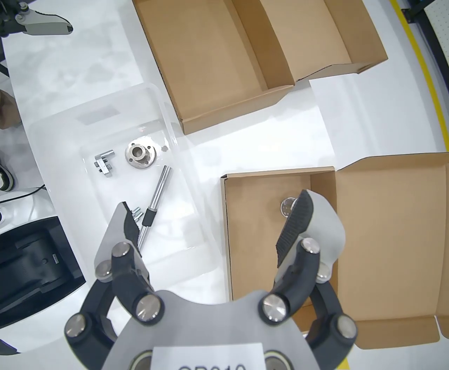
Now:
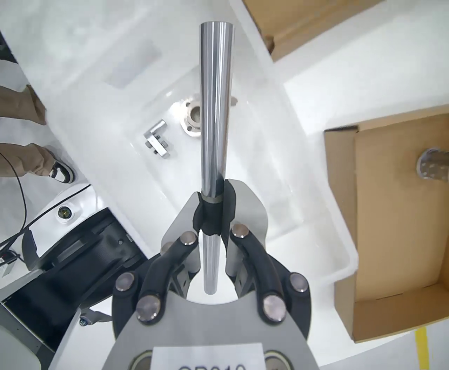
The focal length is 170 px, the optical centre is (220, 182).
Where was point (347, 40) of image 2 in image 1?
[240, 125]
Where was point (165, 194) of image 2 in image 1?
[99, 205]
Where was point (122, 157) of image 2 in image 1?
[72, 170]
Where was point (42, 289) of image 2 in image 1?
out of view
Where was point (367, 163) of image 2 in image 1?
[249, 201]
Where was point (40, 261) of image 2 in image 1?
out of view
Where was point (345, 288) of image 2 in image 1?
[227, 294]
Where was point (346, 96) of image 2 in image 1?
[236, 157]
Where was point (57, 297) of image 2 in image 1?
out of view
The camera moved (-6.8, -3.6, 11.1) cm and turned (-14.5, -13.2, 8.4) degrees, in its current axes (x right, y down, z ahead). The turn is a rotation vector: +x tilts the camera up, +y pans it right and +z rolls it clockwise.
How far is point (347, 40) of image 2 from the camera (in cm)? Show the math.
Match in image 1: (240, 125)
Lens distortion: too large to triangulate
Estimated depth ~ 19.6 cm
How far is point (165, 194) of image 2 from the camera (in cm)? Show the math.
Match in image 1: (99, 205)
Lens distortion: small
With the camera's turn undone = (99, 205) rotated by (14.5, 13.2, -8.4) degrees = (152, 174)
Parallax in y = 174 - 194 = -20 px
Pixels from centre = 174 - 182 = -8 px
Depth = (focal length * move down - pixels from centre * move ahead) / parallax = (170 * (-3.6) - (-8) * 11.1) / (-20) = (-612 - (-88.8)) / (-20) = -523.2 / (-20) = 26.2 cm
